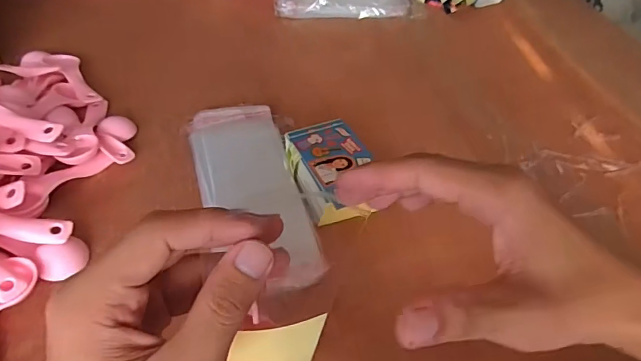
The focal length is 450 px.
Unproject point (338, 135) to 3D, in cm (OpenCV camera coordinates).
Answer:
(1.8, -4.4, 43.5)

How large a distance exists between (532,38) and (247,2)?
0.466 meters

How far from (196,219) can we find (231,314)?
0.040 meters

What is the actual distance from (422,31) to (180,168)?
17.11 inches

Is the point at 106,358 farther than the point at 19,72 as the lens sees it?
No

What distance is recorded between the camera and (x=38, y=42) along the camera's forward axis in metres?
0.577

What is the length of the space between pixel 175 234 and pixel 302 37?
0.517 meters

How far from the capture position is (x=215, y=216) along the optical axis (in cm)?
18.7

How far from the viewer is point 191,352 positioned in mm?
170

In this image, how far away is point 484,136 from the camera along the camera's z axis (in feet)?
1.700

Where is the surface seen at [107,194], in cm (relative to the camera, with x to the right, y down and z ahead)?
(-18.9, 1.2, 41.1)

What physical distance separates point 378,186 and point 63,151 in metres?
0.322

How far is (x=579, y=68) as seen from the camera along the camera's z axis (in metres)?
0.640

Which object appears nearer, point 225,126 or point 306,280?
point 306,280

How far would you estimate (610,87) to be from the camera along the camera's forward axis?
23.99 inches

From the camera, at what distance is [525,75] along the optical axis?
2.053ft

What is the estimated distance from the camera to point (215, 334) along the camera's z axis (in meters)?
0.174

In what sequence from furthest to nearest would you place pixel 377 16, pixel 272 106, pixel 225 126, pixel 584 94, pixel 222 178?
pixel 377 16
pixel 584 94
pixel 272 106
pixel 225 126
pixel 222 178

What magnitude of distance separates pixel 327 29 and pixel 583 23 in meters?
0.463

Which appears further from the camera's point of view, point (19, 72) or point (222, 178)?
point (19, 72)

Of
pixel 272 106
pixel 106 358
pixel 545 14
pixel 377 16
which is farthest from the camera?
pixel 545 14

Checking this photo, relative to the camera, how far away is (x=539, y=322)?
0.578 ft

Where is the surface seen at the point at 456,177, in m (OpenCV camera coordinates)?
(0.063, -0.001, 0.205)
